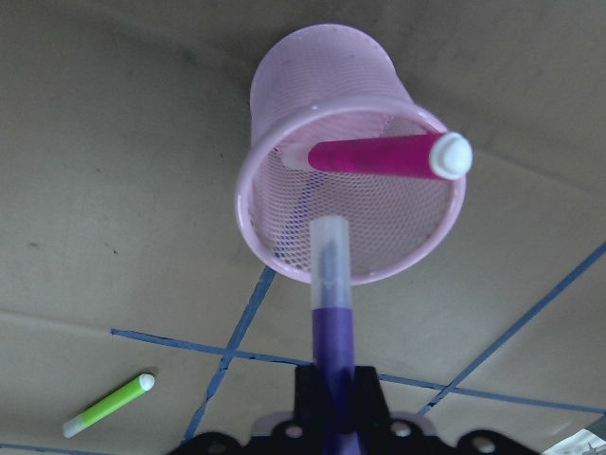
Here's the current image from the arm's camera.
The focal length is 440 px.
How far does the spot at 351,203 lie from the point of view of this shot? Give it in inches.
8.9
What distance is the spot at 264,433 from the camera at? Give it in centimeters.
12.2
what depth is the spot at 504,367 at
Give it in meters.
0.440
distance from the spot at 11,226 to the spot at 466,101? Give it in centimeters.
29.1
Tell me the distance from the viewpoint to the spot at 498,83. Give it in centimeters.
24.3
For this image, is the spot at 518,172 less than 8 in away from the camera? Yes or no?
No
